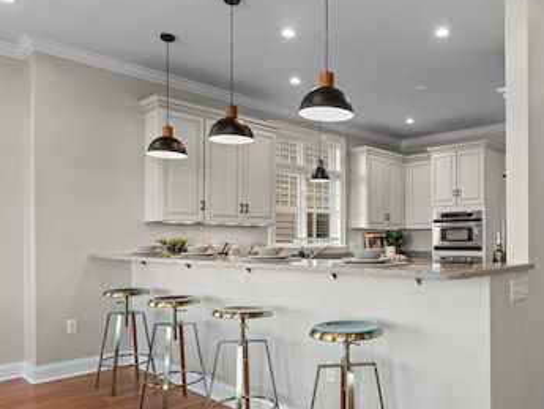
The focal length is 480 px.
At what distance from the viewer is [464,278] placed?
6.58 feet

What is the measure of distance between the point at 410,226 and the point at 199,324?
434 centimetres

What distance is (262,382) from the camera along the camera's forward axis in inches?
130

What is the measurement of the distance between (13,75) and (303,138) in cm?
329

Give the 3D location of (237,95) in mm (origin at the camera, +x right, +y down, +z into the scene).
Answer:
(-356, -1269, 5943)

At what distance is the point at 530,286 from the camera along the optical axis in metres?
2.33

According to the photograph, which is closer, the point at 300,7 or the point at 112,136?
the point at 300,7

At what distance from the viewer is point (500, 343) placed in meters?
2.07

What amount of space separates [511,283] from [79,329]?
13.0ft

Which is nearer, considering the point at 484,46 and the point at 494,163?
the point at 484,46

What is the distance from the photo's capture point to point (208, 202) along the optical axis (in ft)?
17.4

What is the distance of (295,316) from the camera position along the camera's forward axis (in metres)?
3.06

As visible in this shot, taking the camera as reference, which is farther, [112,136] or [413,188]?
[413,188]

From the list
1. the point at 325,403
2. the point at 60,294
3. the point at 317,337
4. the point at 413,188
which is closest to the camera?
the point at 317,337

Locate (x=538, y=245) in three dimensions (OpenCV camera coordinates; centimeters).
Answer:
(148, 22, 242)

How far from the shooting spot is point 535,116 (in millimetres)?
2400

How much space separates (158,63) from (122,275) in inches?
82.4

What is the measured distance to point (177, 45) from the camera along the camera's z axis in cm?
459

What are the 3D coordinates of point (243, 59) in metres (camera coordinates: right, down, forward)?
(-0.23, -1.37, 4.81)

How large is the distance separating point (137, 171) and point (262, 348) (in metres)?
2.56

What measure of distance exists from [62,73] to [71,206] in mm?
1179

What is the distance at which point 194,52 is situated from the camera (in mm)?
4734

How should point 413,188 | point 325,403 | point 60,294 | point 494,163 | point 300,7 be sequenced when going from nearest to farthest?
1. point 325,403
2. point 300,7
3. point 60,294
4. point 494,163
5. point 413,188
